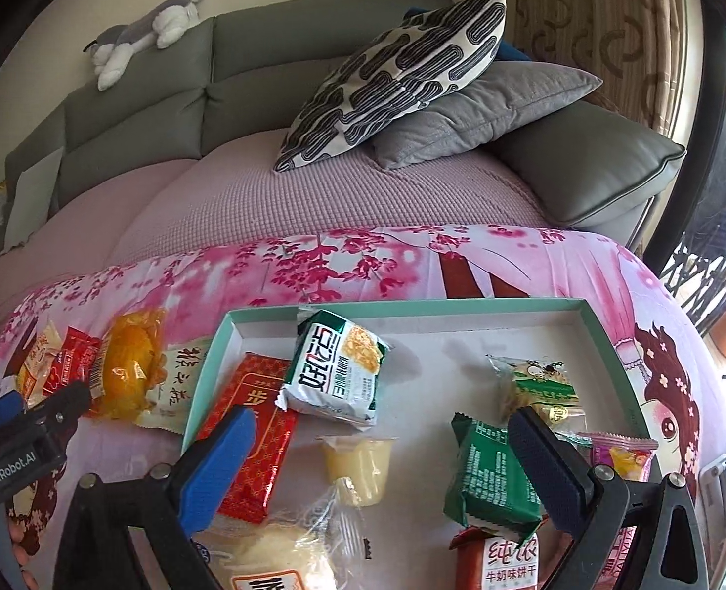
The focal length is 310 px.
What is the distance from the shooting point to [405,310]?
0.216 m

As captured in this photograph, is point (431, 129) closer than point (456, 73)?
No

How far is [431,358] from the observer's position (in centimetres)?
21.0

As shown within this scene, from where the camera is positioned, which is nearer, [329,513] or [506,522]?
[506,522]

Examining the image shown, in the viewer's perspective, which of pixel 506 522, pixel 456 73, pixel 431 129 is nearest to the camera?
pixel 506 522

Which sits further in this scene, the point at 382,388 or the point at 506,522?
the point at 382,388

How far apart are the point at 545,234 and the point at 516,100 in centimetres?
22.9

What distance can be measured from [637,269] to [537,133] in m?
0.266

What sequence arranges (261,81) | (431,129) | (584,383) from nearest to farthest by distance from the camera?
(584,383) < (431,129) < (261,81)

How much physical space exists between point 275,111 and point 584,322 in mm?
861

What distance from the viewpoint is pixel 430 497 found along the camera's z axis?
0.462ft

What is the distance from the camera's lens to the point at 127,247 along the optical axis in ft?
1.256

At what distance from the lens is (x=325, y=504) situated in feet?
0.377

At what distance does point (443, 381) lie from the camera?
0.642ft

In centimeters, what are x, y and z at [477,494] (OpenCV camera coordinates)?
(4.4, 7.6, 9.3)

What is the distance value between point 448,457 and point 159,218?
0.517m

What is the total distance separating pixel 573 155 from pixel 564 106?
0.107 meters

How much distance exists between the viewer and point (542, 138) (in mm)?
380

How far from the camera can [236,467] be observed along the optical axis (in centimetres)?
8.3

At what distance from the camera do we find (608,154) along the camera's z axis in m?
0.304

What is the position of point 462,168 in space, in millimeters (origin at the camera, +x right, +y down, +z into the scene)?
(150, -197, 424)

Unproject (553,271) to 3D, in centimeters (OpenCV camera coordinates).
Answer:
(19.5, -2.8, 26.9)

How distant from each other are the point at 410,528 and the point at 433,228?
28.9cm
